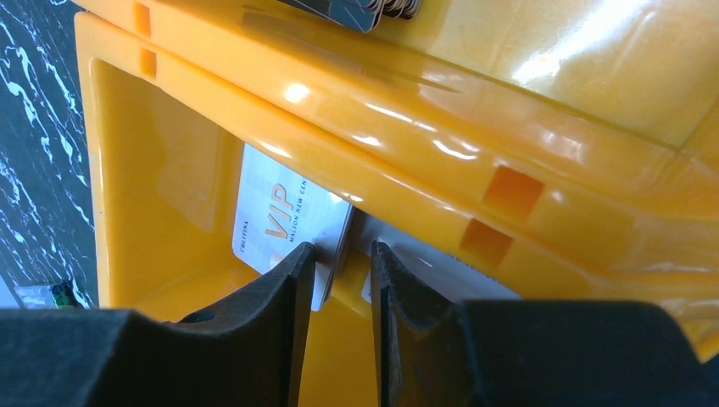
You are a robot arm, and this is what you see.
the point at (195, 238) depth (from camera) = 162 mm.
camera range gap the point at (359, 261) over the point at (402, 391) = 102 mm.
depth to the point at (127, 19) = 86 mm.
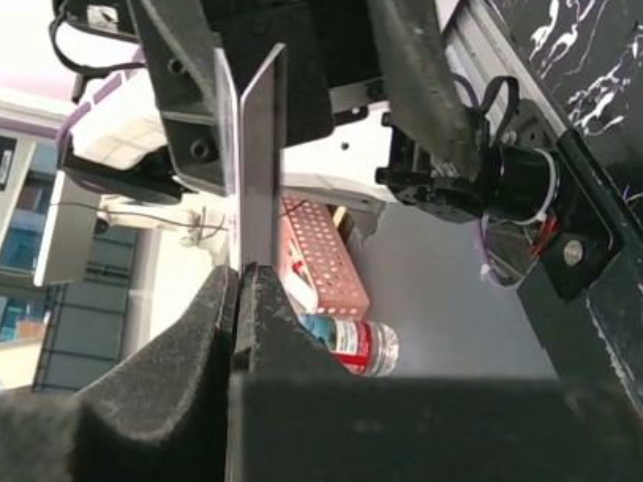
the point at (402, 250) depth (from camera) = 844 mm.
camera range gap the point at (161, 301) over the point at (161, 161) = 2188 mm.
depth to the point at (530, 62) = 648 mm.
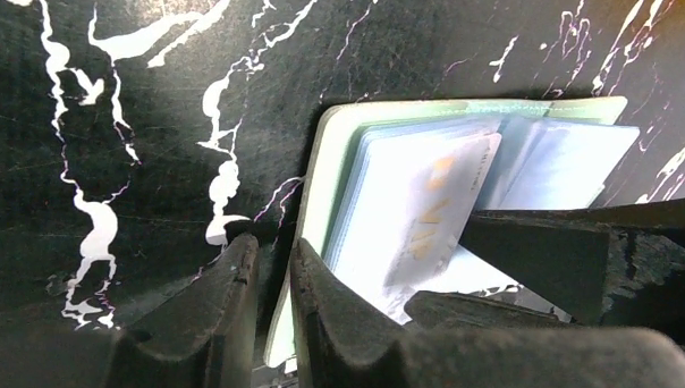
the point at (199, 114) depth (from camera) = 112 mm.
camera range gap the point at (447, 98) over the point at (211, 28) = 61 mm.
depth to the point at (121, 200) = 113 mm.
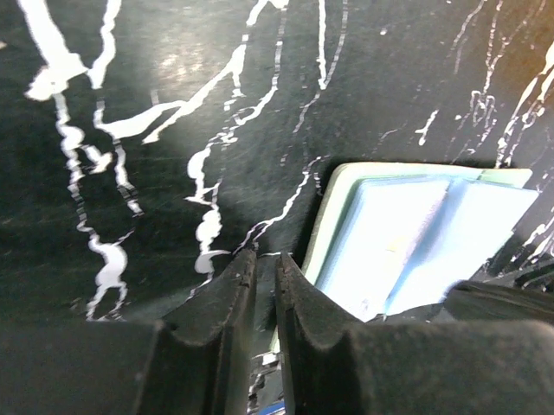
the point at (309, 232) depth (from camera) = 160 mm.
camera range gap the point at (508, 92) over the point at (237, 156) = 57 mm.
depth to the point at (298, 214) = 150 mm.
